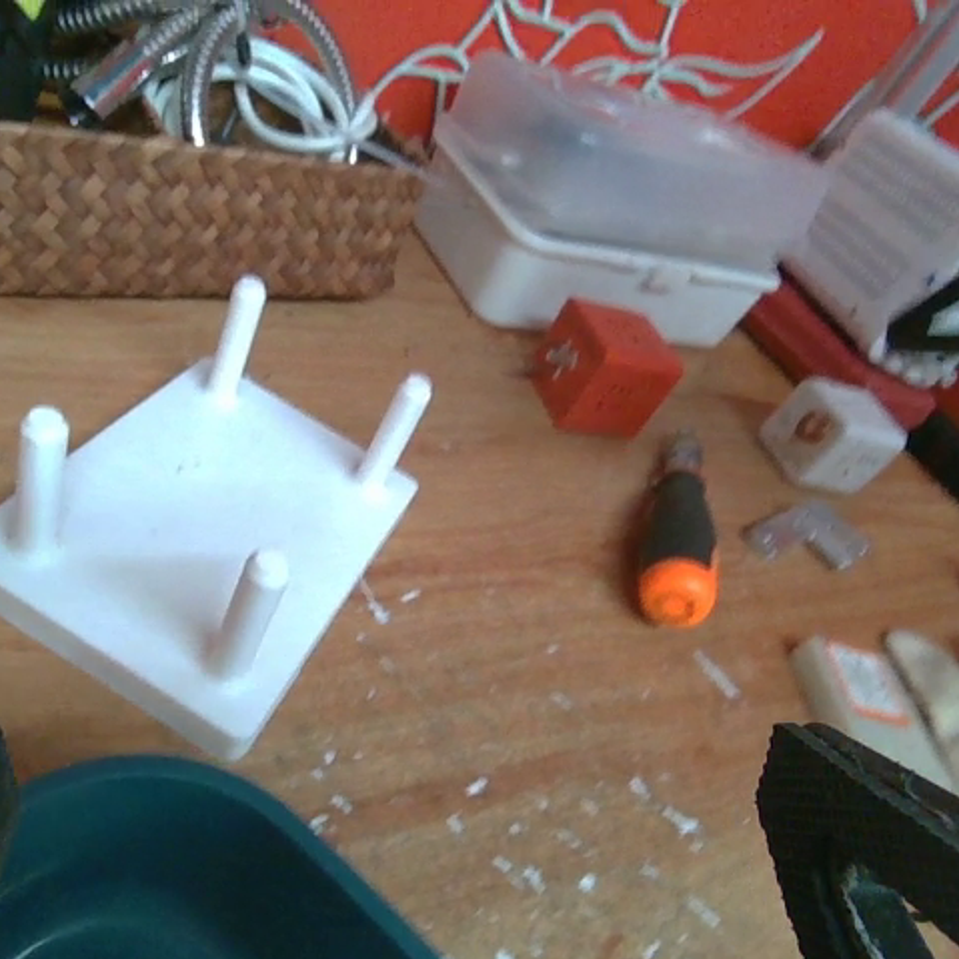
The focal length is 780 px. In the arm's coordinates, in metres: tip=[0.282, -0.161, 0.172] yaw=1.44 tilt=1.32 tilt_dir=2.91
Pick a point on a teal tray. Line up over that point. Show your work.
Teal tray: pixel (147, 859)
Going straight down, the gripper lands: below the picture
Gap right in the picture ≈ -0.018 m
Gap up in the picture ≈ 0.039 m
Picture right, in the arm's axes = (cos(yaw), sin(yaw)) = (cos(1.44), sin(1.44)) = (0.130, 0.991)
Picture up, in the arm's axes = (-sin(yaw), cos(yaw)) = (-0.991, 0.130)
Move = gap right × picture right + gap up × picture up = -0.018 × (0.130, 0.991) + 0.039 × (-0.991, 0.130) = (-0.041, -0.013) m
New position = tip + move = (0.282, -0.161) + (-0.041, -0.013) = (0.241, -0.174) m
Length of the move = √((-0.041)² + (-0.013)²) = 0.043 m
Lined up to begin with (within 0.02 m)? 0.043 ≥ 0.02, so no
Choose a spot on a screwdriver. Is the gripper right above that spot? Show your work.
Screwdriver: pixel (679, 541)
Going straight down, the gripper lands: below the picture
Gap right in the picture ≈ 0.194 m
Gap up in the picture ≈ 0.216 m
Picture right, in the arm's axes = (cos(yaw), sin(yaw)) = (cos(1.44), sin(1.44)) = (0.130, 0.991)
Picture up, in the arm's axes = (-sin(yaw), cos(yaw)) = (-0.991, 0.130)
Move = gap right × picture right + gap up × picture up = 0.194 × (0.130, 0.991) + 0.216 × (-0.991, 0.130) = (-0.189, 0.220) m
New position = tip + move = (0.282, -0.161) + (-0.189, 0.220) = (0.093, 0.059) m
Length of the move = √((-0.189)² + 0.220²) = 0.290 m
Lined up (within 0.02 m)? 0.290 ≥ 0.02, so no
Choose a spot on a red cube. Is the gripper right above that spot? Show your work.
Red cube: pixel (609, 369)
Going straight down, the gripper lands: below the picture
Gap right in the picture ≈ 0.172 m
Gap up in the picture ≈ 0.328 m
Picture right, in the arm's axes = (cos(yaw), sin(yaw)) = (cos(1.44), sin(1.44)) = (0.130, 0.991)
Picture up, in the arm's axes = (-sin(yaw), cos(yaw)) = (-0.991, 0.130)
Move = gap right × picture right + gap up × picture up = 0.172 × (0.130, 0.991) + 0.328 × (-0.991, 0.130) = (-0.303, 0.213) m
New position = tip + move = (0.282, -0.161) + (-0.303, 0.213) = (-0.021, 0.052) m
Length of the move = √((-0.303)² + 0.213²) = 0.370 m
Lined up (within 0.02 m)? 0.370 ≥ 0.02, so no
